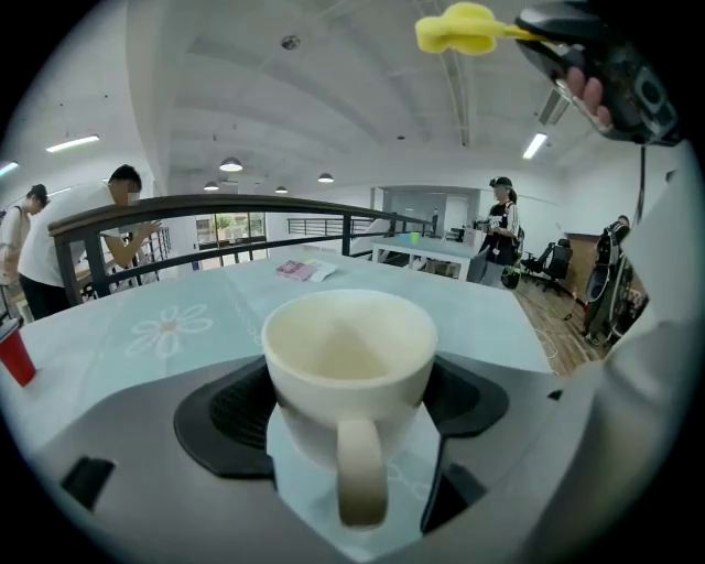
front-most of the point at x=288, y=127, the point at x=286, y=291: The point at x=286, y=291.
deeper object, the point at x=466, y=179 vs the point at x=205, y=201: The point at x=466, y=179.
camera depth of the point at x=370, y=175: 5.083 meters.
estimated depth of the point at x=425, y=414: 0.114 meters.
depth to the point at x=203, y=274: 0.391 meters.
the point at x=288, y=127 to the point at x=425, y=414 dist: 5.291 meters.
estimated 3D distance, the point at x=205, y=201 to the point at x=370, y=175: 5.714 meters.
